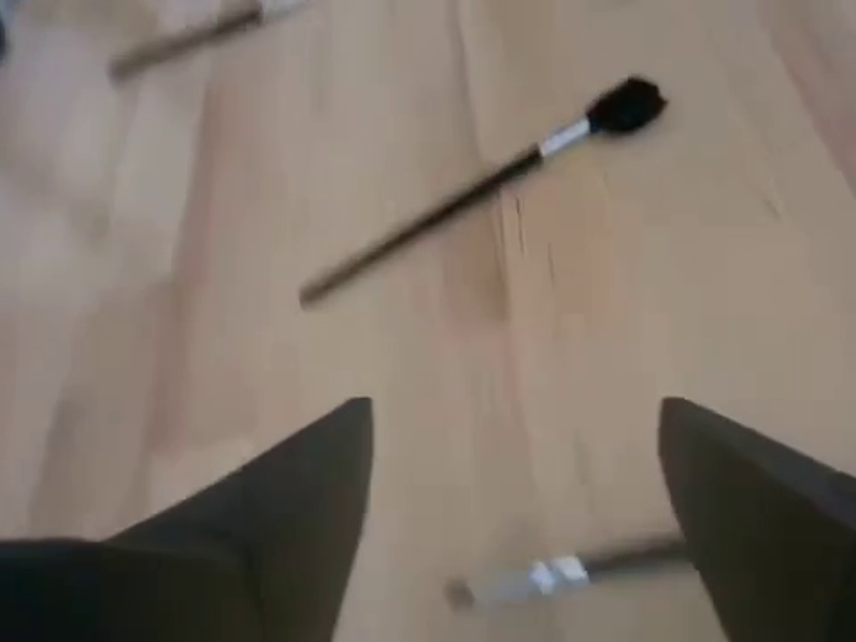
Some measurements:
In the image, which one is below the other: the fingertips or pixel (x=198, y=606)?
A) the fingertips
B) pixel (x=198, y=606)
B)
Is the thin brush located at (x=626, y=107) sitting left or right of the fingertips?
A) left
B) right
B)
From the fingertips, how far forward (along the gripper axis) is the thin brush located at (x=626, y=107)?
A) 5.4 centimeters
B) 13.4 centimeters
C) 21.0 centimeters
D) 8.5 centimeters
B)
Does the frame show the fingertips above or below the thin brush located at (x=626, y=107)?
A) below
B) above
A)
